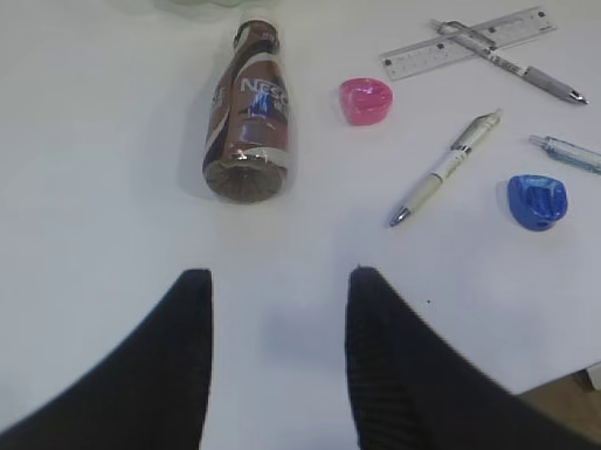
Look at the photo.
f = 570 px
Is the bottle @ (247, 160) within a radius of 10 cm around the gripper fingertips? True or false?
false
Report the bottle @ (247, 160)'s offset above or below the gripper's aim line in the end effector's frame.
down 6.2 cm
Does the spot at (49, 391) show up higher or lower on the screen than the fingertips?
lower
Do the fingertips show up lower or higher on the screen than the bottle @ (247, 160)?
lower
